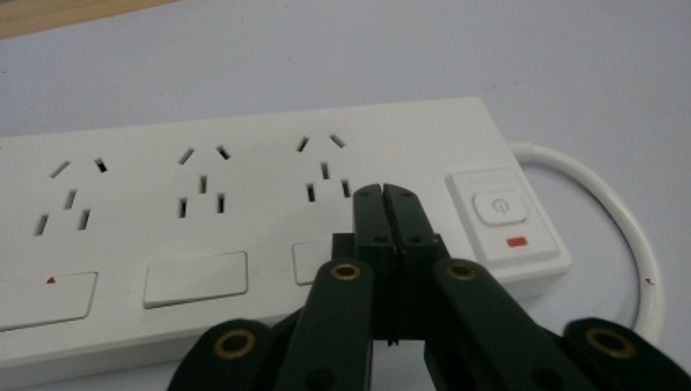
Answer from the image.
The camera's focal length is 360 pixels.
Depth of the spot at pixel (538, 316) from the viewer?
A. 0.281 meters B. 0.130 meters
B
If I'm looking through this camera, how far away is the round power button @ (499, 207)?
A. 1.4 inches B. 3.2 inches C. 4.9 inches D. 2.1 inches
C
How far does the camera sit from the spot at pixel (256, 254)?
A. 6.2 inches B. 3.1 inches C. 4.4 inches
C
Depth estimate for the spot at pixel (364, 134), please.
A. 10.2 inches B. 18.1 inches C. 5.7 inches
C
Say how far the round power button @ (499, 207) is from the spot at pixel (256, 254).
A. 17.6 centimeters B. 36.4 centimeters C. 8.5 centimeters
C
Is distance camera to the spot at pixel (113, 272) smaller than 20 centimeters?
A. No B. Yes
B
